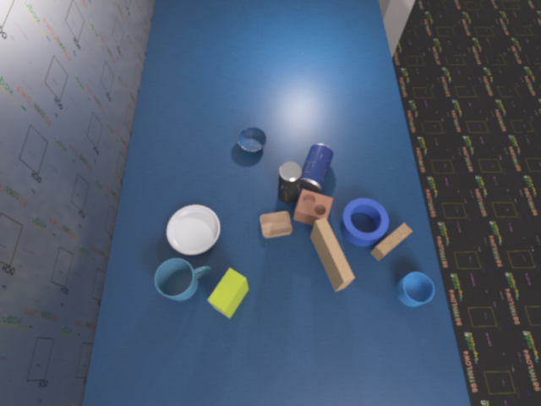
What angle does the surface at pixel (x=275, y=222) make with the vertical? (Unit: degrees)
90

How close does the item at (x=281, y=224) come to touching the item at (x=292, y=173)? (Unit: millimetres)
25

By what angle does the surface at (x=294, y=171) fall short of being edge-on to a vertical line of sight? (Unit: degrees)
89

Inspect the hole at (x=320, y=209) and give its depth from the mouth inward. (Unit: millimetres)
16

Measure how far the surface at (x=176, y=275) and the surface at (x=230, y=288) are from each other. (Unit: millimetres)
192

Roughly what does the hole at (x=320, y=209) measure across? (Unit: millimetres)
29

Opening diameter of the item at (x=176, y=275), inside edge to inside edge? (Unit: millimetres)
81

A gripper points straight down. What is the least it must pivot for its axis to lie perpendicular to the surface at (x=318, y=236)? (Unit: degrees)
89

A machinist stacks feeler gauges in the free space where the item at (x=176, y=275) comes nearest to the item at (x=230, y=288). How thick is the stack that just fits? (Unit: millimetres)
52

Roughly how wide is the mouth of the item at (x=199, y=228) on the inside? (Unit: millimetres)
125

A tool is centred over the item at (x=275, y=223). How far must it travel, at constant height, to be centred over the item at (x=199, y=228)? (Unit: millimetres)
207

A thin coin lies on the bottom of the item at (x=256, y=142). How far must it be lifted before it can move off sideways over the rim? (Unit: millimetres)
22

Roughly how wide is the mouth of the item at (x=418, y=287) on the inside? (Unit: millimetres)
66

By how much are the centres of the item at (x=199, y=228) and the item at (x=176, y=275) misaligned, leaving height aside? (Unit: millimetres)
135

